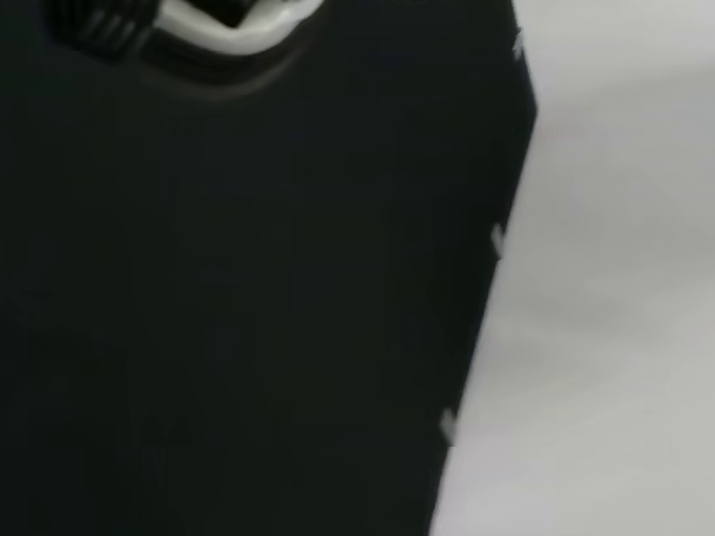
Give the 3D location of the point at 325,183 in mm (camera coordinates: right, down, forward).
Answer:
(-24, -63, 623)

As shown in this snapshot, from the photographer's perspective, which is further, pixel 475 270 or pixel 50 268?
pixel 475 270

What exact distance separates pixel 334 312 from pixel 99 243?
0.24m

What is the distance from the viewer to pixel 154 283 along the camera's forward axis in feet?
1.51

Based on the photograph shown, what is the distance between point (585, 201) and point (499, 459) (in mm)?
332

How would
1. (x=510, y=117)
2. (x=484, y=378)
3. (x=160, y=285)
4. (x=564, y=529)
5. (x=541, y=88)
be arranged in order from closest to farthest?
1. (x=160, y=285)
2. (x=564, y=529)
3. (x=484, y=378)
4. (x=510, y=117)
5. (x=541, y=88)

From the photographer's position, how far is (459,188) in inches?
34.33

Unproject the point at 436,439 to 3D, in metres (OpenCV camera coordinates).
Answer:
(0.077, 0.167, 0.820)

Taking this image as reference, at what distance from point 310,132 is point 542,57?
656 mm

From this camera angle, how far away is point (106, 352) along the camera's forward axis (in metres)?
0.43

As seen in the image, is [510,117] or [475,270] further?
[510,117]

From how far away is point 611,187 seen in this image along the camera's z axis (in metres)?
0.97

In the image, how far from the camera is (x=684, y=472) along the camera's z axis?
74.9 centimetres

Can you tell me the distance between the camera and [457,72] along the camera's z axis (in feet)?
2.84

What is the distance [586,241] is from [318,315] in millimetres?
438

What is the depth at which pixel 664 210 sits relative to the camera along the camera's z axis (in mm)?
925

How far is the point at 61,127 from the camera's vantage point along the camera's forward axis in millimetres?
401

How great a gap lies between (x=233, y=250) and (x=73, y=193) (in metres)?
0.13

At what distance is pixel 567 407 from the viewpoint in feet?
2.72

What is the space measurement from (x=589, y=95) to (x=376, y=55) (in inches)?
18.90

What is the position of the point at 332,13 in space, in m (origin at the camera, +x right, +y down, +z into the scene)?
(-0.019, -0.192, 0.629)

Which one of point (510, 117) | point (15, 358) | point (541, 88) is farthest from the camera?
point (541, 88)

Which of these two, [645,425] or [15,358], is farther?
[645,425]
